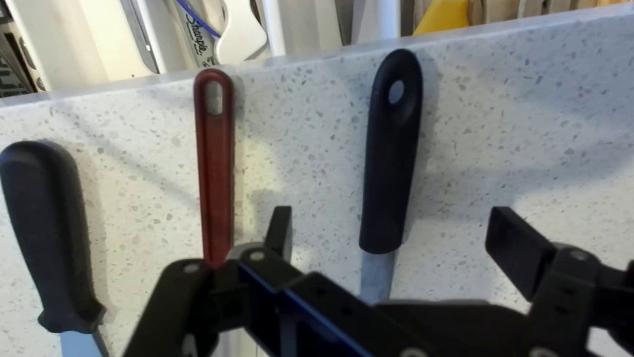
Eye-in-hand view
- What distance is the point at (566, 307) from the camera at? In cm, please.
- Around 9 cm.
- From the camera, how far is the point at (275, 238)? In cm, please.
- Maybe 13 cm.
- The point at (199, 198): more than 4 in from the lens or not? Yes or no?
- yes
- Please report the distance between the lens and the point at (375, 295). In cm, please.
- Close to 26 cm.
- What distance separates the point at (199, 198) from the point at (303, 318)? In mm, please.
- I'd say 138 mm.
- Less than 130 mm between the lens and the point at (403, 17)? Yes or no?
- no
